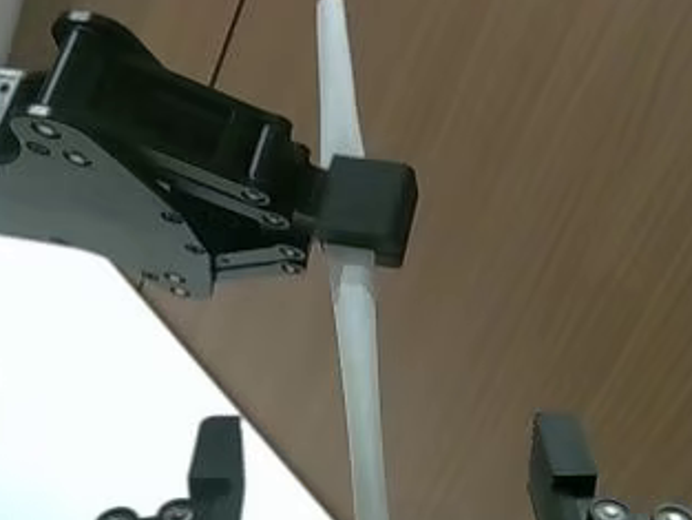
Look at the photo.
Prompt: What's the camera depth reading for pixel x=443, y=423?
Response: 517 mm.

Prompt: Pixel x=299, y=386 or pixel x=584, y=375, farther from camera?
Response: Pixel x=299, y=386.

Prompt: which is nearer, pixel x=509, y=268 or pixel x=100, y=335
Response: Pixel x=509, y=268.

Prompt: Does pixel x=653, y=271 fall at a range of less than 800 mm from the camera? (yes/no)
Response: Yes.

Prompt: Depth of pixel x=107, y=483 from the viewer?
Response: 519 mm.

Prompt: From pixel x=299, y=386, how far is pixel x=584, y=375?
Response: 224 mm.

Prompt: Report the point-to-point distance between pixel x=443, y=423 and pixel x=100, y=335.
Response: 296 mm.

